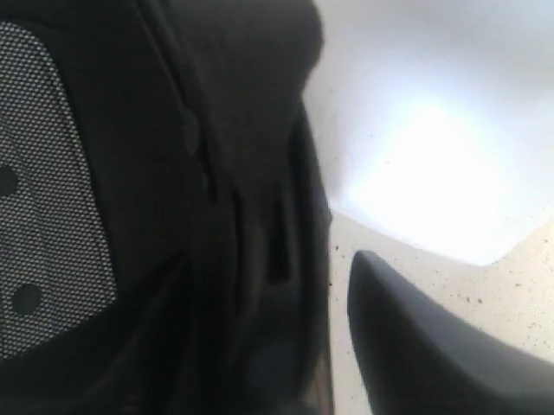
Would you say the spot at (489,296) lies more than 0.32 m from where the camera is? Yes or no? Answer: no
How far is the spot at (157,277) from the spot at (462,295)? Answer: 0.152 m
Camera distance of the spot at (119,315)? Answer: 0.080 m
Which of the spot at (367,313) or the spot at (462,295) is the shorter distance from the camera? Answer: the spot at (367,313)
How far off is the spot at (79,317) from whoever took this picture? Answer: 0.164 m
Looking at this photo, is the spot at (157,277) or the spot at (348,373) farther from where the picture was taken? Answer: the spot at (348,373)
How far does the spot at (79,317) sit from the spot at (119,315)? Answer: 0.099 m
